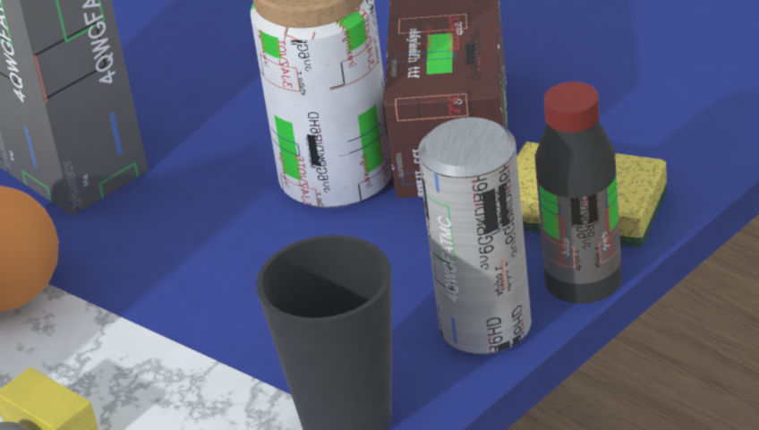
(1) What's the camera depth reading for the spot at pixel (481, 104)? No need to be exact. Reply in plain English.
Solution: 1.3 m.
(2) The cup at (336, 348) closer than 0.6 m to the lens?
Solution: no
(3) By how much does the camera's distance to the spot at pixel (657, 315) exceed its distance to the box at (439, 75)? No need to be exact. Reply in plain English.
Solution: That's about 1.0 m.
(4) Say which is more distant from the camera: the spot at pixel (669, 324) or the bottle at (577, 198). Reply in plain English.
Solution: Farther: the spot at pixel (669, 324)
(5) Along the viewing direction, how far away is the can at (475, 235)? No need to be exact. Reply in plain English.
Solution: The depth is 1.2 m.
(6) How far from the camera would you say the spot at pixel (430, 64) is? No need to be exact. Reply in plain English.
Solution: I'd say 1.3 m.
